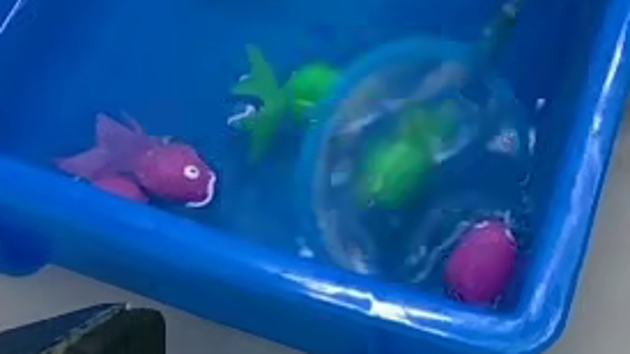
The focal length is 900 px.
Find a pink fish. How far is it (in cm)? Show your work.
Pixel: (168, 168)
Edges: (94, 144), (212, 195)
Span in the image = sqrt((212 - 94)^2 + (195 - 144)^2) = 129 px
Physical span: about 3.7 cm
Distance from the camera = focal length * physical span / span in the image = 900 * 3.7 / 129 = 25.8 cm
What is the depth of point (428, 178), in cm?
24.8
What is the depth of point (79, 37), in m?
0.268
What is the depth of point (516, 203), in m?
0.253
